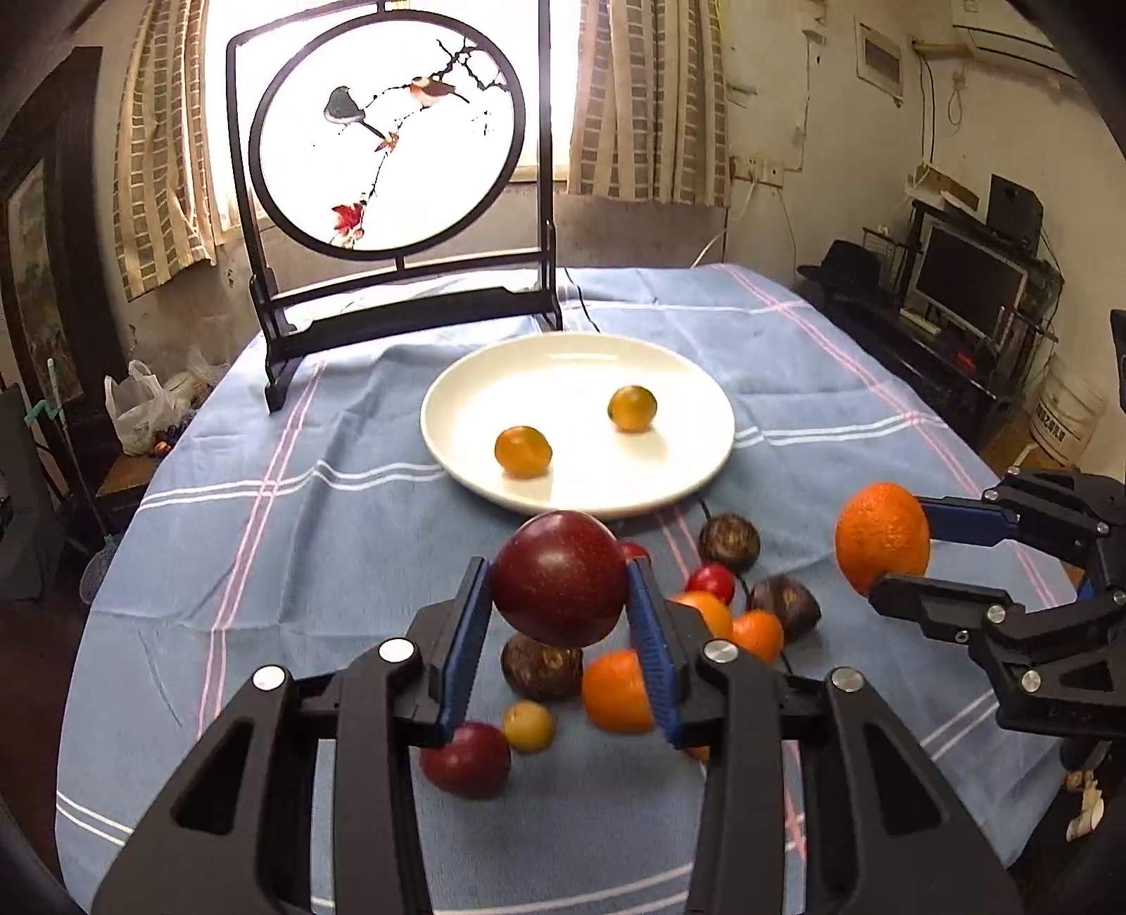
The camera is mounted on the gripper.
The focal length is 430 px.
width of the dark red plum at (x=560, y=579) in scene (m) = 0.037
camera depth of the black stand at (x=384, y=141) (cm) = 33.2
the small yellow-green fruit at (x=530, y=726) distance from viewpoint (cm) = 17.3
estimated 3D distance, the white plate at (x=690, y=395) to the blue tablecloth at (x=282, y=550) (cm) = 36.7
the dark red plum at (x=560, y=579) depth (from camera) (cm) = 10.6
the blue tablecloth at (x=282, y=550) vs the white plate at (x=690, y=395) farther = white plate
